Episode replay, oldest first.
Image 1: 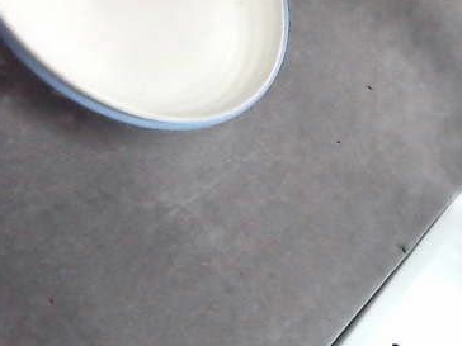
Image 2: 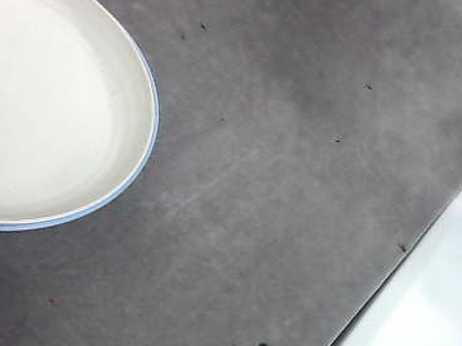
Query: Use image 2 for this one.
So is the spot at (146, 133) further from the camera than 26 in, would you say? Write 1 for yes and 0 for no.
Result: 0
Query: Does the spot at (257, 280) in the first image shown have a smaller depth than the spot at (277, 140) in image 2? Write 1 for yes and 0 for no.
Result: 1
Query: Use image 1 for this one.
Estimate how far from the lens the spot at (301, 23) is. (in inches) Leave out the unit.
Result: 21.6
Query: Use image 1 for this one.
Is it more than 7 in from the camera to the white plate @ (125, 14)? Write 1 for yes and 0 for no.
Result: 1
